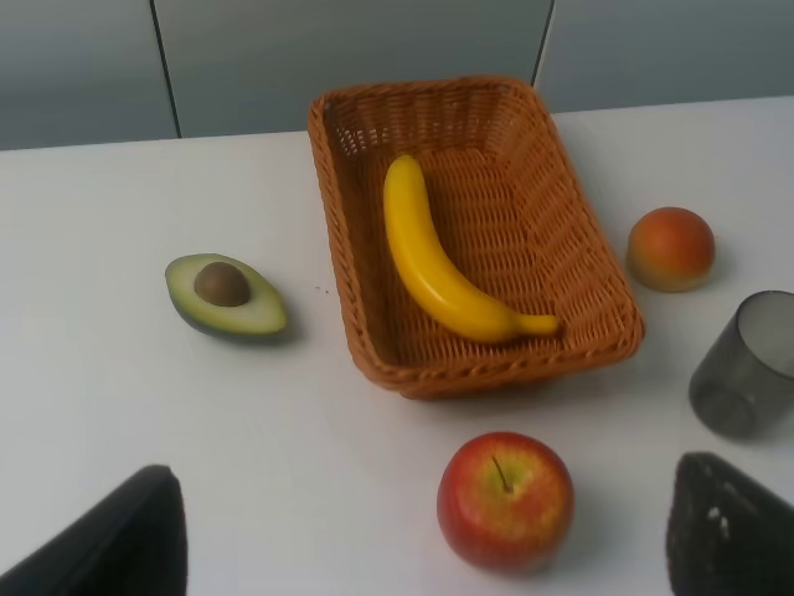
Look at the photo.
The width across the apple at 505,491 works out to 7.4 centimeters.
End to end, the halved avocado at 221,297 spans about 8.7 centimeters.
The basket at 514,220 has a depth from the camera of 62.1 centimeters.
